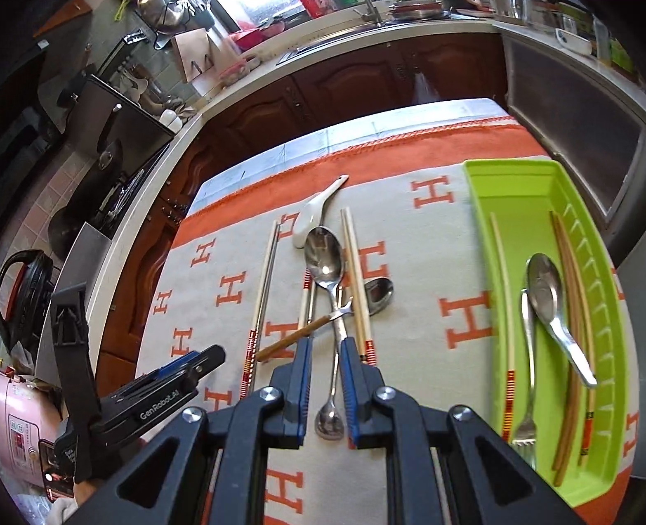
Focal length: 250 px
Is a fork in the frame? Yes
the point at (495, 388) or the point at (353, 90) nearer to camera The point at (495, 388)
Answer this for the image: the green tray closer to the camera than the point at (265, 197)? Yes
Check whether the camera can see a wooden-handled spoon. Yes
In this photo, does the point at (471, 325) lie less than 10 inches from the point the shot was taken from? Yes
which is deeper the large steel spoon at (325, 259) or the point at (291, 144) The point at (291, 144)
